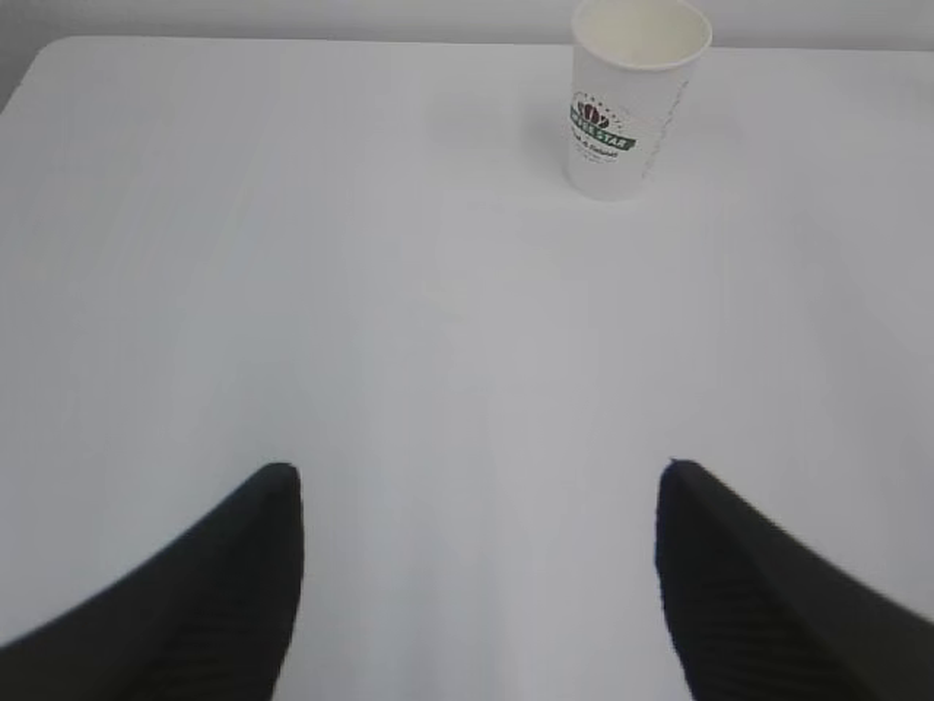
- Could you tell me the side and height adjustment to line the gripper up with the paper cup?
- Right by 11.0 cm and up by 7.4 cm
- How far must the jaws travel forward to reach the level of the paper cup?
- About 42.6 cm
